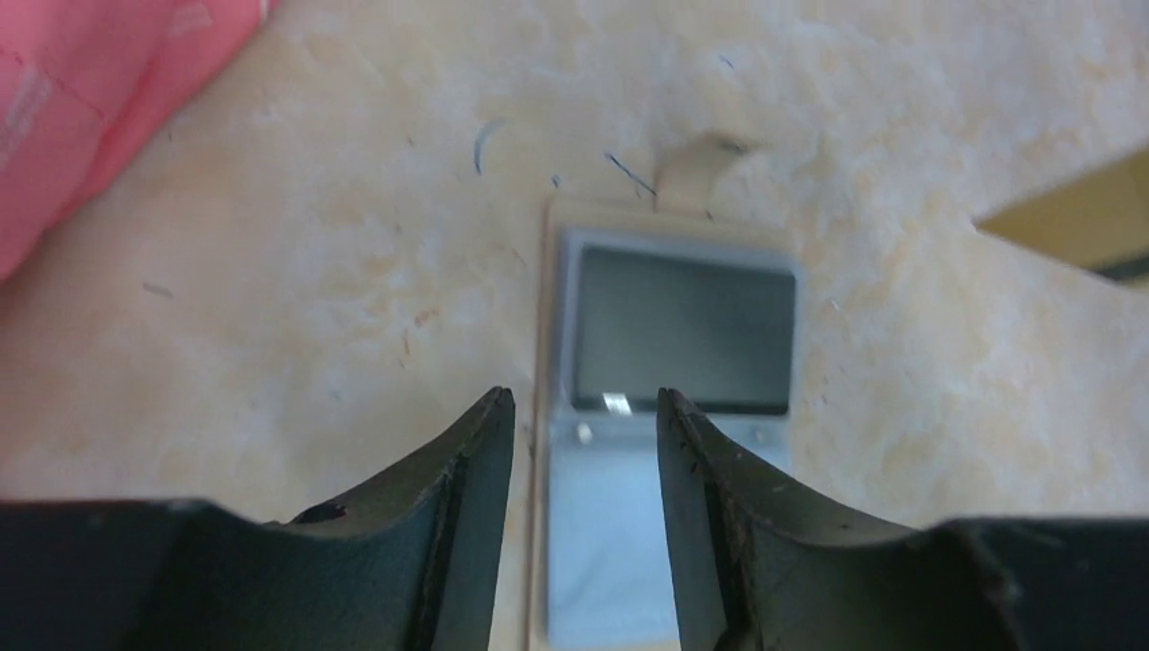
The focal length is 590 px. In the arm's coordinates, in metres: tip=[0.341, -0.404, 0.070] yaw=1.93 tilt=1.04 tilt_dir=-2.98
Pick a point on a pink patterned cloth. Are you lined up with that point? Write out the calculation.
Pink patterned cloth: pixel (106, 60)
Where the gripper would land if lowered straight down: (535, 402)
Gap right in the image ≈ -0.107 m
Gap up in the image ≈ 0.069 m
Image right, in the arm's axes = (cos(yaw), sin(yaw)) = (cos(1.93), sin(1.93)) = (-0.352, 0.936)
Image up, in the arm's axes = (-sin(yaw), cos(yaw)) = (-0.936, -0.352)
Move = gap right * image right + gap up * image up = -0.107 * (-0.352, 0.936) + 0.069 * (-0.936, -0.352) = (-0.027, -0.124) m
Target = tip + move = (0.341, -0.404) + (-0.027, -0.124) = (0.314, -0.528) m
Length of the move = sqrt((-0.027)^2 + (-0.124)^2) = 0.127 m
Lined up (within 0.02 m)? 0.127 >= 0.02, so no
